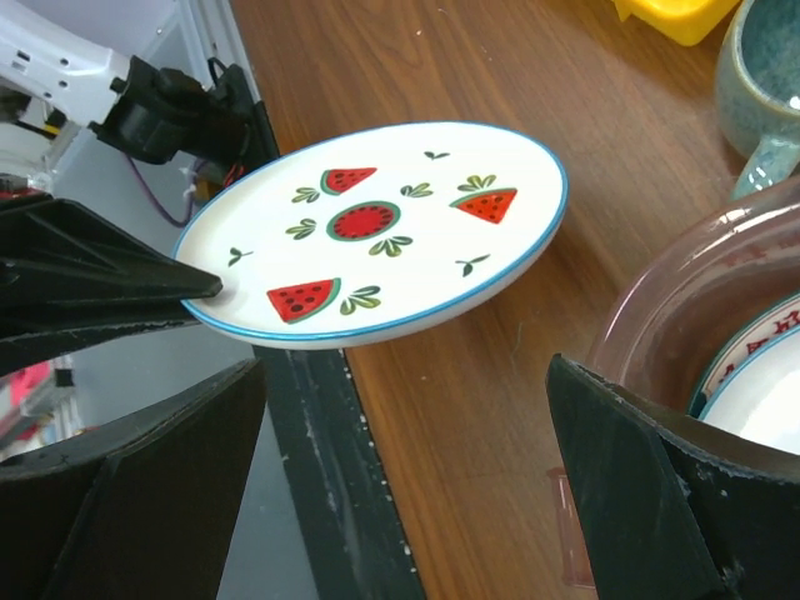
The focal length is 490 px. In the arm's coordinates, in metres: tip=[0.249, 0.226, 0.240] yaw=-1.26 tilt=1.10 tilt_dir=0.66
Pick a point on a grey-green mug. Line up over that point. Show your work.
Grey-green mug: at (745, 56)
Going straight down, the gripper lands at: (593, 366)
Gap right in the picture ~ 0.098 m
Gap up in the picture ~ 0.148 m
Picture right, in the arm's axes = (cos(yaw), sin(yaw)) = (cos(-1.26), sin(-1.26)) = (0.306, -0.952)
Picture up, in the arm's axes = (-sin(yaw), cos(yaw)) = (0.952, 0.306)
Move = gap right * picture right + gap up * picture up = 0.098 * (0.306, -0.952) + 0.148 * (0.952, 0.306) = (0.171, -0.048) m
New position = tip + move = (0.249, 0.226) + (0.171, -0.048) = (0.420, 0.178) m
Distance to move = sqrt(0.171**2 + (-0.048)**2) = 0.178 m
Already lined up (within 0.02 m)? 0.178 >= 0.02, so no
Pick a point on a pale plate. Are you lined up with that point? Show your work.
Pale plate: at (756, 406)
Going straight down, the gripper lands at: (593, 366)
Gap right in the picture ~ 0.091 m
Gap up in the picture ~ -0.020 m
Picture right, in the arm's axes = (cos(yaw), sin(yaw)) = (cos(-1.26), sin(-1.26)) = (0.306, -0.952)
Picture up, in the arm's axes = (-sin(yaw), cos(yaw)) = (0.952, 0.306)
Move = gap right * picture right + gap up * picture up = 0.091 * (0.306, -0.952) + (-0.020) * (0.952, 0.306) = (0.009, -0.093) m
New position = tip + move = (0.249, 0.226) + (0.009, -0.093) = (0.258, 0.133) m
Distance to move = sqrt(0.009**2 + (-0.093)**2) = 0.093 m
Lined up (within 0.02 m)? 0.093 >= 0.02, so no
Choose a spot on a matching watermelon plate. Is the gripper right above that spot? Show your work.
Matching watermelon plate: at (370, 236)
Going straight down, the gripper lands at: (593, 366)
Gap right in the picture ~ -0.070 m
Gap up in the picture ~ 0.067 m
Picture right, in the arm's axes = (cos(yaw), sin(yaw)) = (cos(-1.26), sin(-1.26)) = (0.306, -0.952)
Picture up, in the arm's axes = (-sin(yaw), cos(yaw)) = (0.952, 0.306)
Move = gap right * picture right + gap up * picture up = -0.070 * (0.306, -0.952) + 0.067 * (0.952, 0.306) = (0.042, 0.087) m
New position = tip + move = (0.249, 0.226) + (0.042, 0.087) = (0.291, 0.313) m
Distance to move = sqrt(0.042**2 + 0.087**2) = 0.097 m
Lined up (within 0.02 m)? 0.097 >= 0.02, so no
